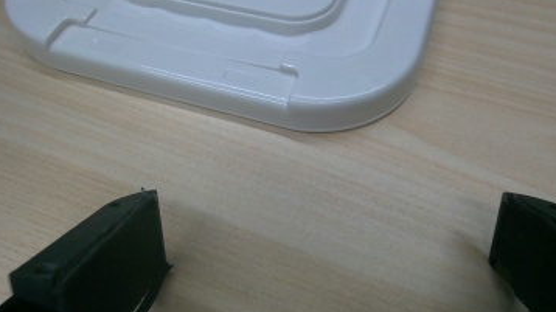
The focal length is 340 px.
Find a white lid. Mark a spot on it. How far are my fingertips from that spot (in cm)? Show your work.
Where the fingertips would meet: at (322, 199), depth ≈ 11.2 cm
White lid: at (300, 61), depth ≈ 11.6 cm
Forward = object depth - fingertip depth = 11.6 - 11.2 = 0.4 cm
Right of the fingertips ≈ -0.7 cm
Down from the fingertips ≈ -4.7 cm
Total distance = √(forward² + right² + down²) = √(0.4² + (-0.7)² + (-4.7)²) = 4.8 cm
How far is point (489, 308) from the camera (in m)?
0.091
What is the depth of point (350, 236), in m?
0.100
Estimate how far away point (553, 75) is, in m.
0.129
